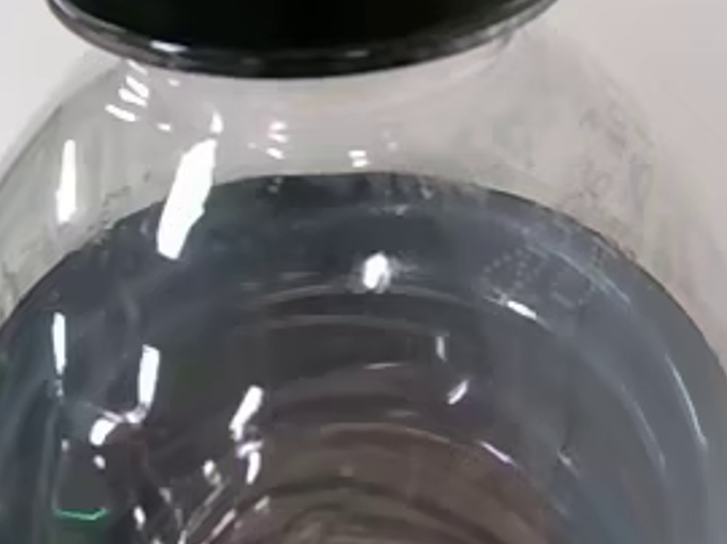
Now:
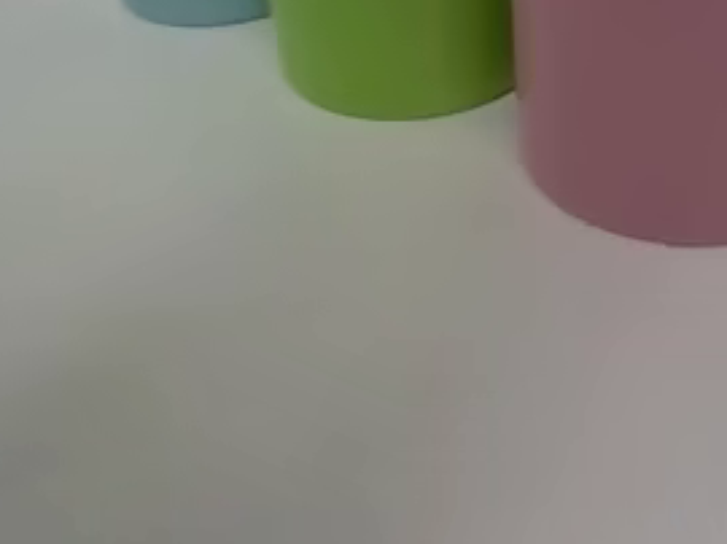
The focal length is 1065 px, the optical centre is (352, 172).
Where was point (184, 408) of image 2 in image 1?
out of view
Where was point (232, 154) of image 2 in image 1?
out of view
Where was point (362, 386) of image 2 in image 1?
out of view
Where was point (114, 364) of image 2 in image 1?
out of view
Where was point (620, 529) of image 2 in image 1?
out of view
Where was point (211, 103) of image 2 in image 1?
out of view
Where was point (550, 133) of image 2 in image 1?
out of view
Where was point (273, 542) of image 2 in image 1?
out of view
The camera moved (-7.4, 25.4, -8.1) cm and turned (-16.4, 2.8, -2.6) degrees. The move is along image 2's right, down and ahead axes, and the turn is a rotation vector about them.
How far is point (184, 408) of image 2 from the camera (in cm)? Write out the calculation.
Match in image 1: out of view, so can't triangulate
Depth ≈ 40.1 cm
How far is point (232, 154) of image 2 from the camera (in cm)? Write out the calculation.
Match in image 1: out of view, so can't triangulate
Depth ≈ 53.6 cm
